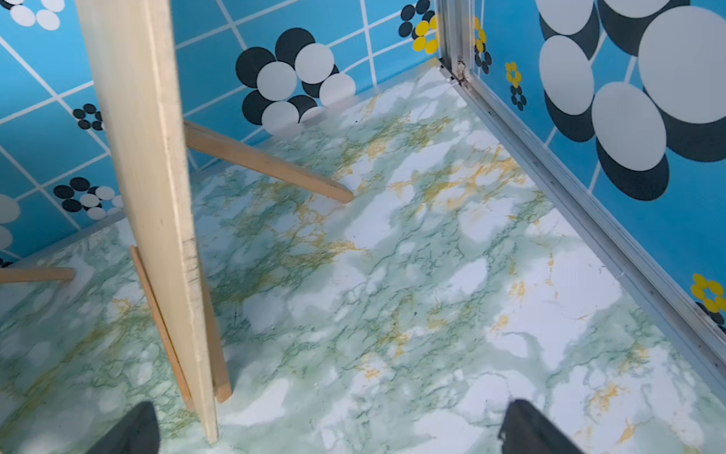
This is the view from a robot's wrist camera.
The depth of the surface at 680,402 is 31.1 cm.
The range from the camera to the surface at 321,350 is 37.3 cm.
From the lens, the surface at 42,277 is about 46.2 cm away.
